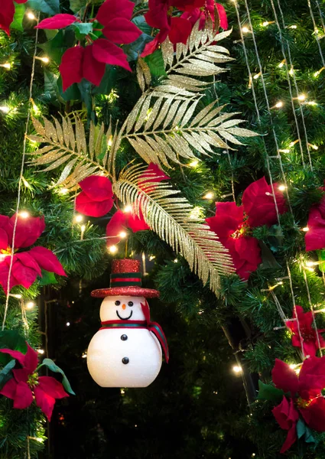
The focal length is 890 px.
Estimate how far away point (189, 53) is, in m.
1.739
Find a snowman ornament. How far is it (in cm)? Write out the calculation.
Location: (125, 332)
Edge pixels: (125, 385), (127, 258)
Span in the image = sqrt((127 - 125)^2 + (385 - 258)^2) = 127 px
Physical span: about 23.7 cm
Distance = focal length * physical span / span in the image = 890 * 23.7 / 127 = 166.1 cm
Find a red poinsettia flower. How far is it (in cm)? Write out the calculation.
Location: (245, 220)
Edge pixels: (236, 271), (264, 177)
Span in the image = sqrt((264 - 236)^2 + (271 - 177)^2) = 98 px
Physical span: about 18.7 cm
Distance = focal length * physical span / span in the image = 890 * 18.7 / 98 = 169.8 cm
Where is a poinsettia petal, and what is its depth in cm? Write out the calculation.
Location: (262, 203)
Edge pixels: (259, 179), (265, 224)
Span in the image = sqrt((265 - 259)^2 + (224 - 179)^2) = 45 px
Physical span: about 8.7 cm
Distance = focal length * physical span / span in the image = 890 * 8.7 / 45 = 172.1 cm
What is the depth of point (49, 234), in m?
1.686
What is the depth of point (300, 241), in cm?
167.9
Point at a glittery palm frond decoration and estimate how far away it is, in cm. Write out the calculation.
Location: (174, 223)
Edge pixels: (122, 171), (223, 272)
Span in the image = sqrt((223 - 122)^2 + (272 - 171)^2) = 143 px
Physical span: about 26.4 cm
Distance = focal length * physical span / span in the image = 890 * 26.4 / 143 = 164.3 cm
